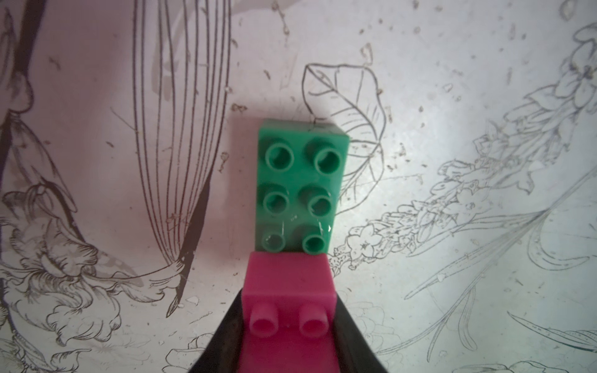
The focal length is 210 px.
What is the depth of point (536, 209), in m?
0.107
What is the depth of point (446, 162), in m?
0.096
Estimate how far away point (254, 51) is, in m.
0.077
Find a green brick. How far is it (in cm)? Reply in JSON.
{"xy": [301, 161], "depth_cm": 7.2}
